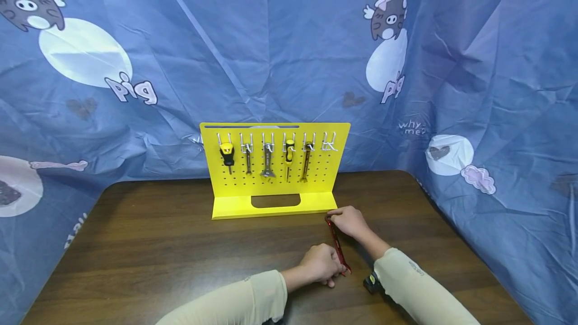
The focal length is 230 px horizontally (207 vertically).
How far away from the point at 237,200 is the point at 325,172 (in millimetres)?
273

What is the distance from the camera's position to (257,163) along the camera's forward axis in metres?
0.61

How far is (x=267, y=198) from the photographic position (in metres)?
0.69

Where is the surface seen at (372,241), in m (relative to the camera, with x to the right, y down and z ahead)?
(0.176, 0.189, 0.494)

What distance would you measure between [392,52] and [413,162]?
1.466ft

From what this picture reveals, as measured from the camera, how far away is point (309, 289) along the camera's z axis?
19.56 inches

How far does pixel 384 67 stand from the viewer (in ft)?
1.62

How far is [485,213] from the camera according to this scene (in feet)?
1.80

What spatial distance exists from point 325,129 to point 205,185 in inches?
16.26

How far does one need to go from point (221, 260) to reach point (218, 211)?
14.8 cm

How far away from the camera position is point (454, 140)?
0.59 meters

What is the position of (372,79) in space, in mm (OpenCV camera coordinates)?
(180, -207, 507)

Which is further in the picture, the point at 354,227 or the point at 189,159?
the point at 189,159

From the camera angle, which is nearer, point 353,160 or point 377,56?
point 377,56

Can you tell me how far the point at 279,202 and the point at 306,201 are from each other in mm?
81

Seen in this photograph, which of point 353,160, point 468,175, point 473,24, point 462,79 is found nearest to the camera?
point 473,24

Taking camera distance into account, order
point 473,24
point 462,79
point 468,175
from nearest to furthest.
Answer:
point 473,24 → point 462,79 → point 468,175

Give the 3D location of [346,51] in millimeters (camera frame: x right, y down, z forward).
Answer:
(113, -253, 461)

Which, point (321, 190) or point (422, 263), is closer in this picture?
point (422, 263)

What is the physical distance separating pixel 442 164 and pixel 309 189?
38.1 cm

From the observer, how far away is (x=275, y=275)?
1.363 feet

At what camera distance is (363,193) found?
743mm

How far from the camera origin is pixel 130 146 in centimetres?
58.0
